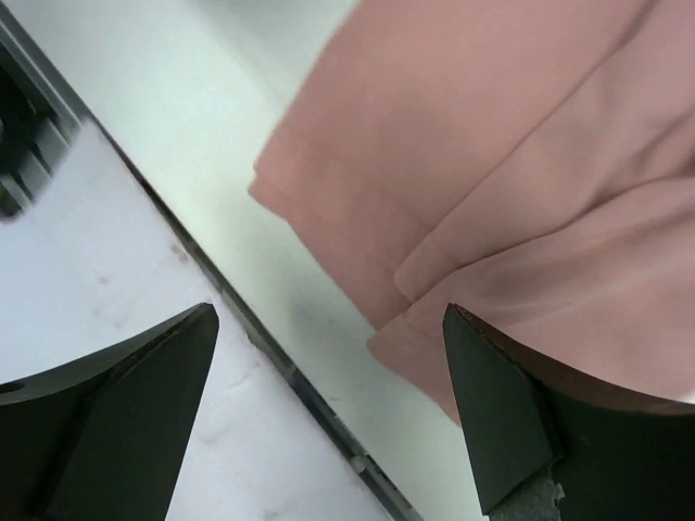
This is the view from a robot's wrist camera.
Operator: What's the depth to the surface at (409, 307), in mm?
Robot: 192 mm
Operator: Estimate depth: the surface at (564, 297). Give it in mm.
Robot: 178 mm
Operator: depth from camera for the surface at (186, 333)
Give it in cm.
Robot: 12.1 cm
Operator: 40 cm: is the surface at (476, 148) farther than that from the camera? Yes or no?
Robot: No
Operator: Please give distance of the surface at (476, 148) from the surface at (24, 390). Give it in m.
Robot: 0.164 m
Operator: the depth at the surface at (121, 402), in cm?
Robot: 8.7 cm
